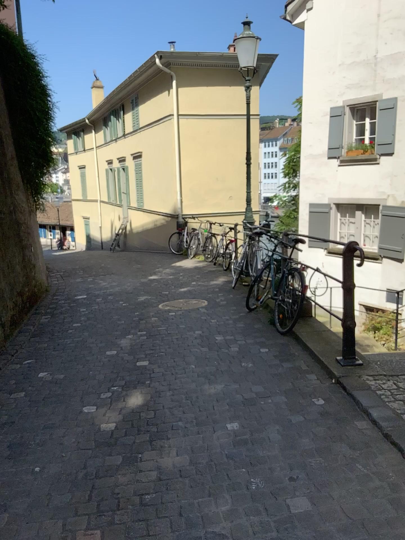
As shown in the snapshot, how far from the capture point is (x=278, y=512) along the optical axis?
6.57ft

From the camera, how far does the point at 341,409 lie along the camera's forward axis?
114 inches

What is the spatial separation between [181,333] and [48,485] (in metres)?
2.70

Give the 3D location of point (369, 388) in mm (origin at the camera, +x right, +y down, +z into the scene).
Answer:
(1137, 821, 3117)

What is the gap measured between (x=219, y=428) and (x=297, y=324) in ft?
7.33

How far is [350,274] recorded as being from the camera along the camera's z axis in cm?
340

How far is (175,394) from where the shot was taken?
332 centimetres

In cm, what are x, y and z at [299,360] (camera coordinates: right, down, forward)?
(81, 78, 384)

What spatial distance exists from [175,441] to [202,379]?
36.0 inches

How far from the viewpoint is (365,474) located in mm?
2219

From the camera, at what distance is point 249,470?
7.65 feet

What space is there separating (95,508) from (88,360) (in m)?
2.17

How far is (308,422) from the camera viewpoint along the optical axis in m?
2.77

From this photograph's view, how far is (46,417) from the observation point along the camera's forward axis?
3092 millimetres

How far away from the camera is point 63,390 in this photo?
3.54 m

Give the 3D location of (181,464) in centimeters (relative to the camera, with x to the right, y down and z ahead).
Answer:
(-12, 105, 243)
